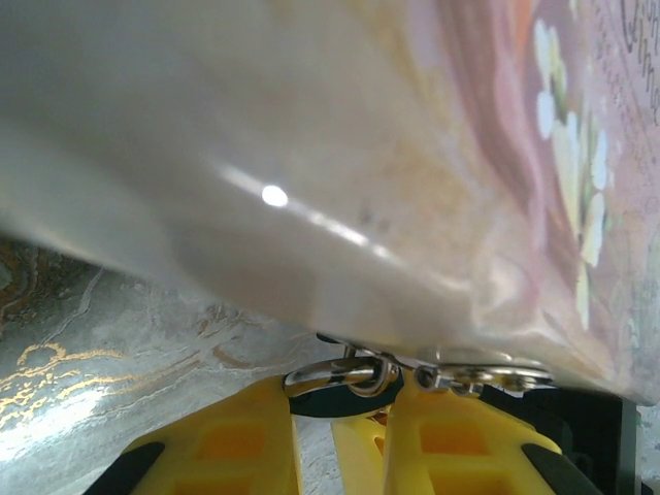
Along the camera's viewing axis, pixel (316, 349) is 0.197 m out.
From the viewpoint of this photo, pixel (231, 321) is 0.150 m away.
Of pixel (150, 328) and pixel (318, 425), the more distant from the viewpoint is pixel (318, 425).
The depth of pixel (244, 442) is 0.066 m.
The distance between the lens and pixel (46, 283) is 0.098 m.
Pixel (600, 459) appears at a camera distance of 0.130 m.
